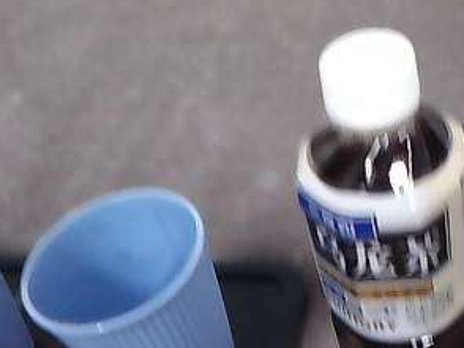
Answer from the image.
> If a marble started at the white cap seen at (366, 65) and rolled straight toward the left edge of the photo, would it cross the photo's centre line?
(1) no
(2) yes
2
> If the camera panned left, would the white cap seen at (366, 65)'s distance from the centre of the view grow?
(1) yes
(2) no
1
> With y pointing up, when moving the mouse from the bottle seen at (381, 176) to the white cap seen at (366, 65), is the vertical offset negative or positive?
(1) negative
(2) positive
2
